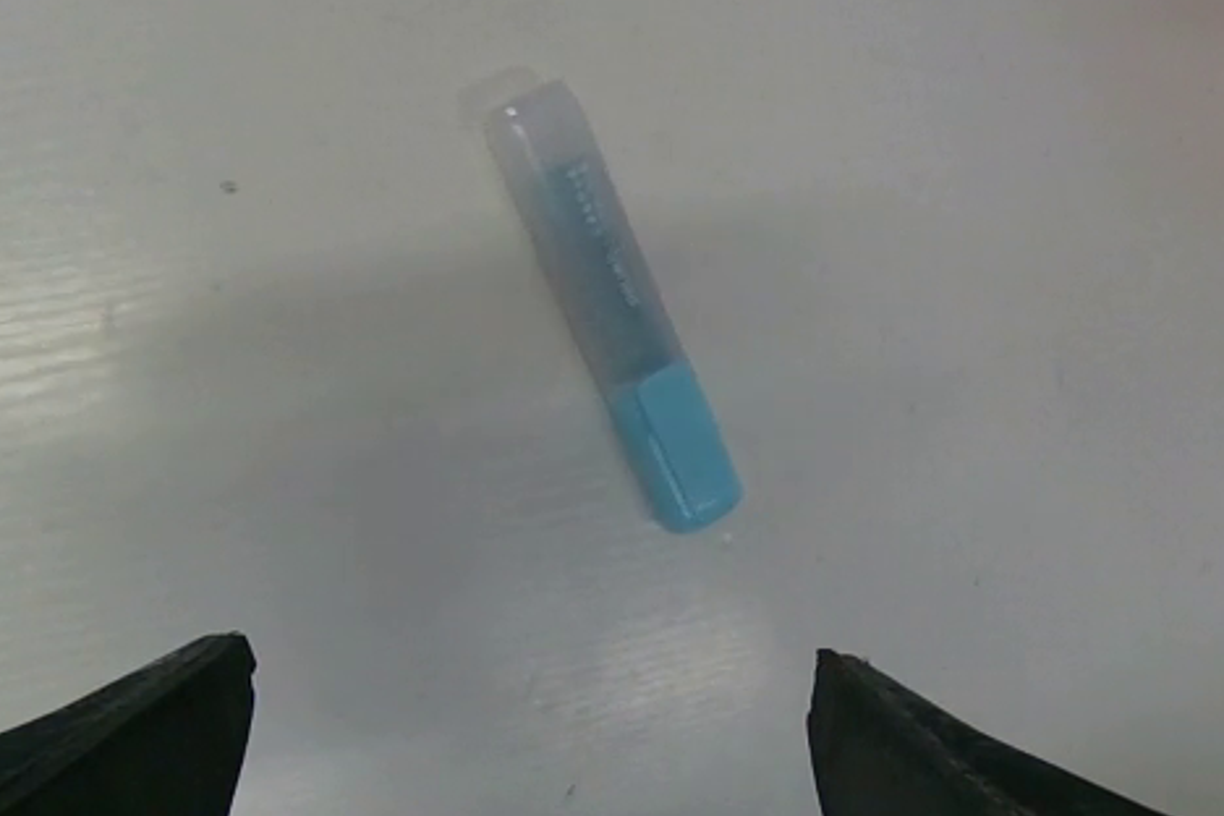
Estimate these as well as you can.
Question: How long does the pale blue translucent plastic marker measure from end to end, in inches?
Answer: Around 4.6 inches long.

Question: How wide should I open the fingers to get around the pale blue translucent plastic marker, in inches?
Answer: The pale blue translucent plastic marker: about 0.9 inches.

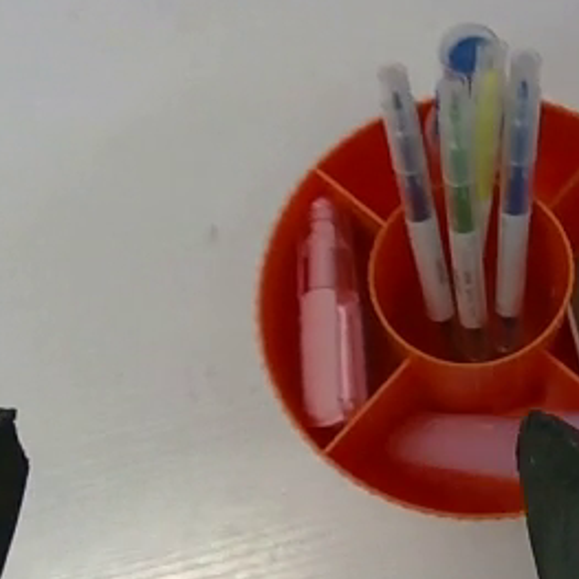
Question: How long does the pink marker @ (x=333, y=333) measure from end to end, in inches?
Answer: Around 3.3 inches long.

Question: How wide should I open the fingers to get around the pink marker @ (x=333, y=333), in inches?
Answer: The pink marker @ (x=333, y=333): about 0.8 inches.

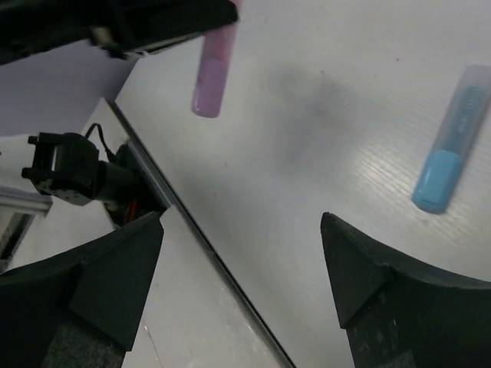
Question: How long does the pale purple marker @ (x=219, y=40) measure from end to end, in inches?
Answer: Around 2.7 inches long.

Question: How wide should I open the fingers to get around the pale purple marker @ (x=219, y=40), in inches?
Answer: The pale purple marker @ (x=219, y=40): about 0.9 inches.

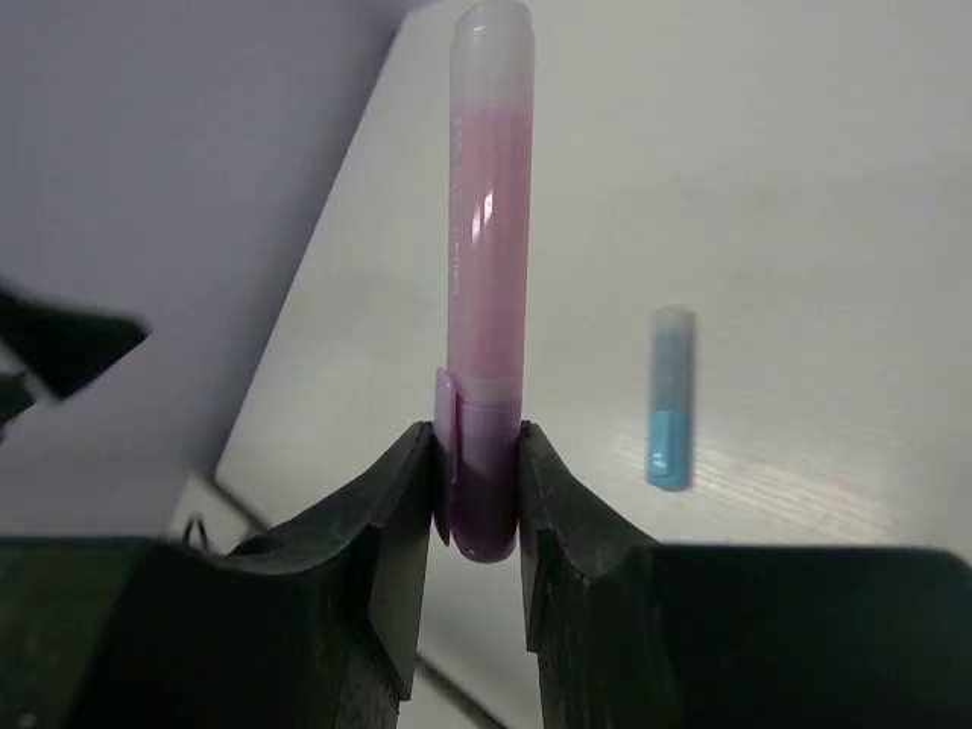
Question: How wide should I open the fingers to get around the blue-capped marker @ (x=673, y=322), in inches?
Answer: The blue-capped marker @ (x=673, y=322): about 1.0 inches.

